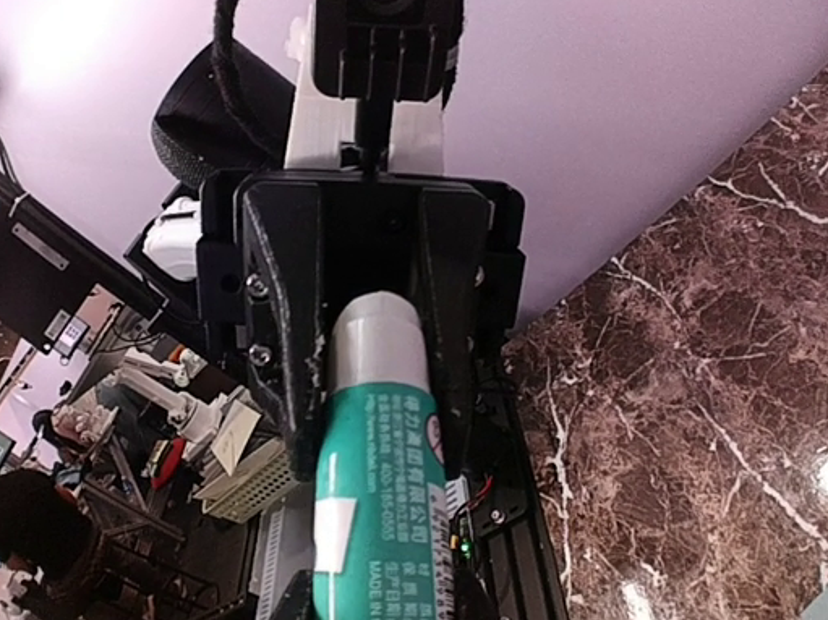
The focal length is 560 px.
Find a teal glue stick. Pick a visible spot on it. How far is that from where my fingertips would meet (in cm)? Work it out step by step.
Where the fingertips would meet: at (384, 591), depth ~ 9.4 cm
Teal glue stick: at (384, 580), depth ~ 7.5 cm
Ahead = object depth - fingertip depth = 7.5 - 9.4 = -1.9 cm
Right of the fingertips ~ 0.0 cm
Down from the fingertips ~ -1.2 cm
Total distance = sqrt(ahead**2 + right**2 + down**2) = sqrt((-1.9)**2 + 0.0**2 + (-1.2)**2) = 2.2 cm
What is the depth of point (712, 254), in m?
0.516
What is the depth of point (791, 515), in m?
0.307
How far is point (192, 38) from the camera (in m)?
0.549
